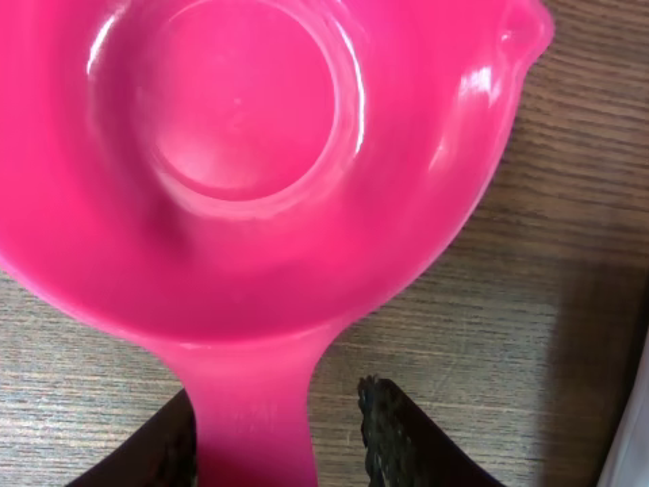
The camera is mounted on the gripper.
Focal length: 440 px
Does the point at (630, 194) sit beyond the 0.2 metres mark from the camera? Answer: Nope
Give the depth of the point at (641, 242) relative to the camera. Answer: ~0.123 metres
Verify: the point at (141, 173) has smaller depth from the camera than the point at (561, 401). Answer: Yep
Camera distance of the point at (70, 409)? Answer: ~0.109 metres
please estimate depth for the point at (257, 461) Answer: ~0.070 metres
